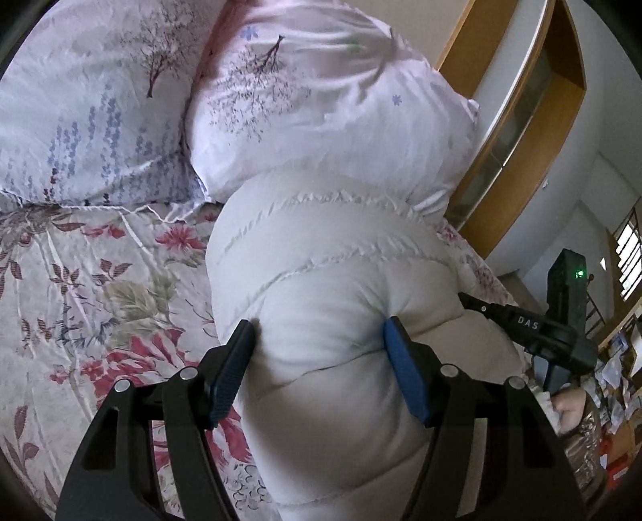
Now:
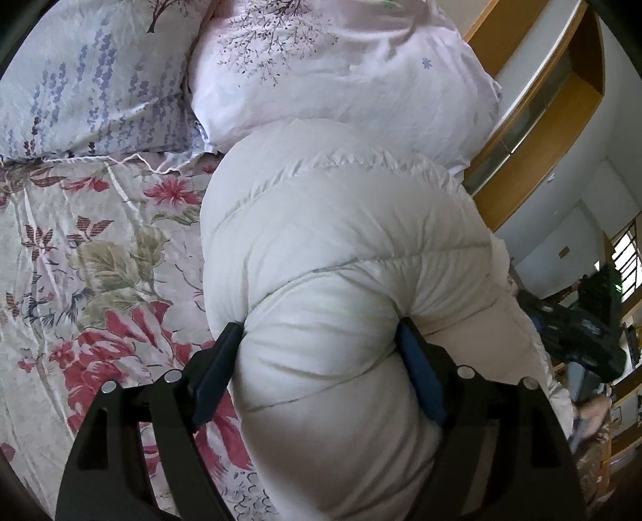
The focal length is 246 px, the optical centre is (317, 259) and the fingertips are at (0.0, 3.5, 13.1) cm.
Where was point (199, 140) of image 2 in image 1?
[199, 191]
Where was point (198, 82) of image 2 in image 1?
[194, 140]
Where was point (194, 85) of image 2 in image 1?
[191, 142]
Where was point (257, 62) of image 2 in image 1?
[242, 121]
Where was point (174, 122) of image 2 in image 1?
[176, 176]
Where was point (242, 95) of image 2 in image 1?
[233, 153]
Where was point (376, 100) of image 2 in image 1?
[351, 144]
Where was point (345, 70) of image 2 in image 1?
[320, 120]
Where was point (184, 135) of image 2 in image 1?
[186, 186]
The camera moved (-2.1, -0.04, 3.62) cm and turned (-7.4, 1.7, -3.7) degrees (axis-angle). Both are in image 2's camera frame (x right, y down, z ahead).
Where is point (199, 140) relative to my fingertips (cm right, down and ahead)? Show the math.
In image 1: (199, 191)
Lens distortion: too large to triangulate
Depth ≈ 21.3 cm
Right of the camera ≈ -12.3 cm
Down from the camera ≈ -12.4 cm
From the fingertips = (right, down, depth) - fingertips = (-12.3, -12.4, 21.3) - (0.0, 3.5, 13.1) = (-12.3, -15.9, 8.2) cm
Between the fingers? no
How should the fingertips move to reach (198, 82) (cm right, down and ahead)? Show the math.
In image 1: (194, 140)
Lens distortion: too large to triangulate
Depth ≈ 17.1 cm
Right of the camera ≈ -11.6 cm
Down from the camera ≈ -17.2 cm
From the fingertips = (right, down, depth) - fingertips = (-11.6, -17.2, 17.1) - (0.0, 3.5, 13.1) = (-11.6, -20.7, 4.0) cm
Between the fingers? no
